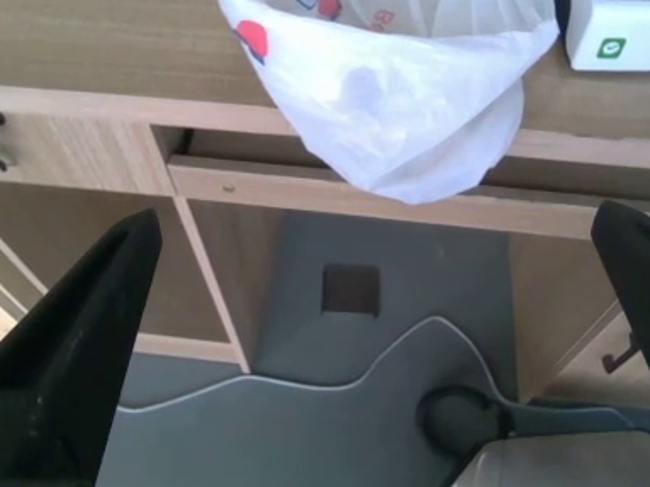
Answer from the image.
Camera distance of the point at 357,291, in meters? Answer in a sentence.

The range from the camera to the point at 357,291 is 1.127 m.

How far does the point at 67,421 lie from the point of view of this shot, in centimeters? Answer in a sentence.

The depth of the point at 67,421 is 8.7 cm.

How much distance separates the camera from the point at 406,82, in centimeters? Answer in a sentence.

Looking through the camera, the point at 406,82 is about 34.8 cm away.

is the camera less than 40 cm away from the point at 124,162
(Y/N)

N

